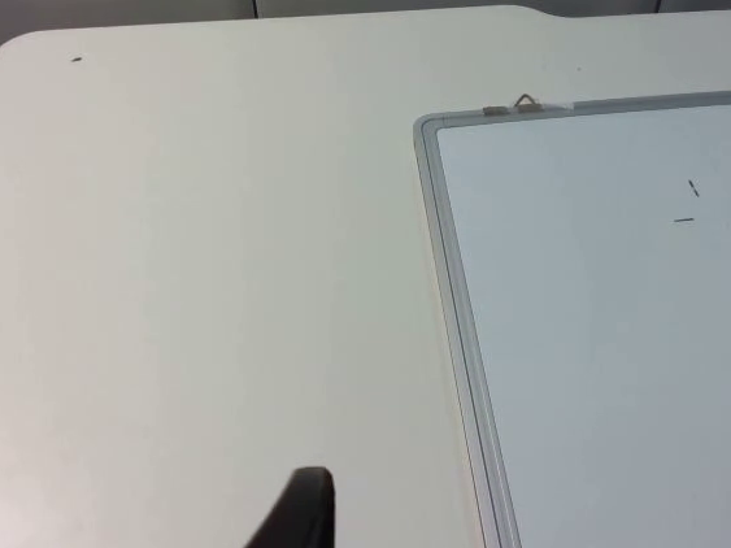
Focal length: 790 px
Compared with the table at pixel (186, 255), is the spot at (503, 5) farther from the camera? Yes or no?
yes
Please determine how far apart the table at pixel (186, 255) and the spot at (612, 21) are.
44.6 cm
Please report the distance between the lens and the spot at (316, 83).
67.6 cm
Is distance camera to the spot at (612, 21) smaller than 44 cm? Yes or no?
no
